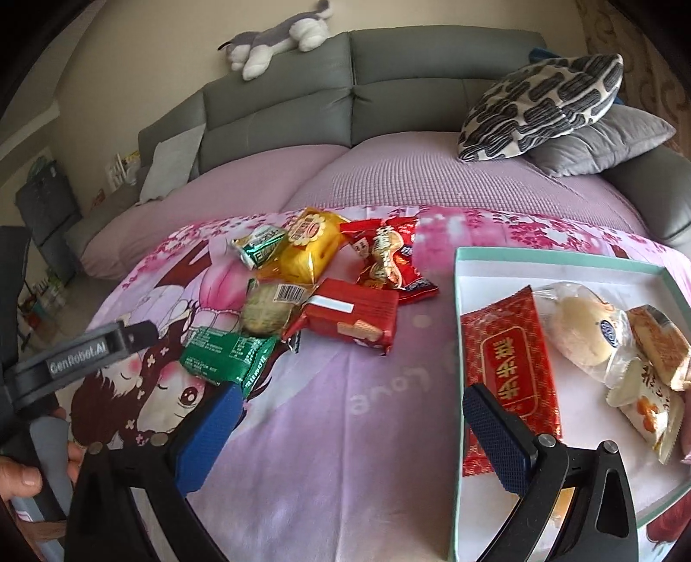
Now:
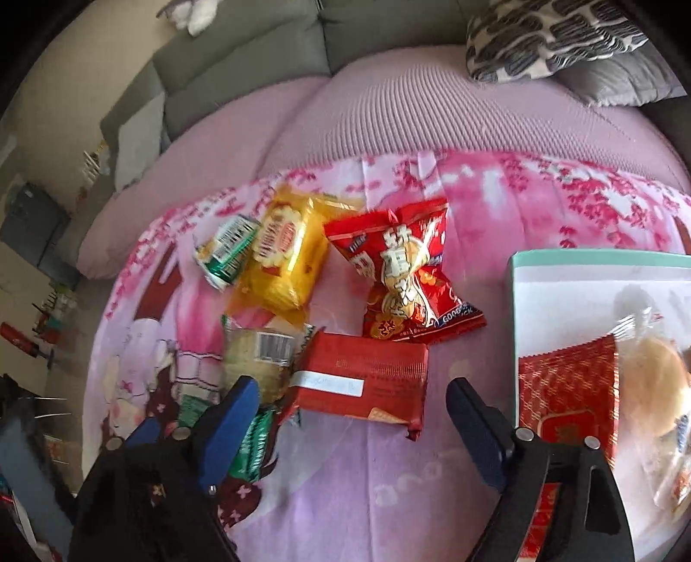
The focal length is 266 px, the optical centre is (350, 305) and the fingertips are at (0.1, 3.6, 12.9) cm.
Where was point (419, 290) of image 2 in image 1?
[395, 266]
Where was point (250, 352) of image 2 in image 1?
[270, 297]
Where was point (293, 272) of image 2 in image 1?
[313, 251]
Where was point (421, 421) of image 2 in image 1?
[392, 339]
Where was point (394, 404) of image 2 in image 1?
[373, 319]
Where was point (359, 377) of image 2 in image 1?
[351, 302]
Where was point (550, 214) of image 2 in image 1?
[496, 241]
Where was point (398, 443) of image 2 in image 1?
[373, 364]
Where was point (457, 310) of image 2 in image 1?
[419, 281]
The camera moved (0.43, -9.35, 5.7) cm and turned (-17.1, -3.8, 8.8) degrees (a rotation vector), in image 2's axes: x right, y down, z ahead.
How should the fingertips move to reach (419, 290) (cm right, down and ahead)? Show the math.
Same point in image 1: (395, 266)
Lens distortion: small
With the camera's turn undone = (395, 266) rotated by (17.1, 3.8, -8.8) degrees = (405, 169)
Disparity in y = 169 - 290 = -121 px
Pixels from centre = 169 - 305 = -136 px
Depth = (focal length · move down - pixels from centre · move ahead) / disparity = (266 · (-9.35) - (-136) · 5.7) / (-121) = (-2487.1 - (-775.2)) / (-121) = -1711.9 / (-121) = 14.1 cm
Right of the camera = (x - centre x) · depth / focal length = (419 - 350) · 14.1 / 266 = 3.7 cm
Down from the camera = (y - centre y) · depth / focal length = (290 - 305) · 14.1 / 266 = -0.8 cm
From the fingertips = (right, down, depth) - fingertips = (3.7, -0.8, 14.1) - (0.1, 3.6, 12.9) = (3.6, -4.4, 1.2) cm
Between the fingers? no
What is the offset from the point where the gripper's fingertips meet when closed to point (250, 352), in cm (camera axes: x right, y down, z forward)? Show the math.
Same point in image 1: (270, 297)
Lens distortion: small
With the camera's turn undone = (270, 297) rotated by (17.1, 3.8, -8.8) degrees = (279, 227)
Disparity in y = 227 - 352 = -125 px
Pixels from centre = 227 - 305 = -78 px
Depth = (focal length · move down - pixels from centre · move ahead) / disparity = (266 · (-9.35) - (-78) · 5.7) / (-125) = (-2487.1 - (-444.6)) / (-125) = -2042.5 / (-125) = 16.3 cm
Right of the camera ≈ -6.5 cm
Down from the camera ≈ 3.1 cm
From the fingertips = (right, down, depth) - fingertips = (-6.5, 3.1, 16.3) - (0.1, 3.6, 12.9) = (-6.6, -0.5, 3.4) cm
Between the fingers? no
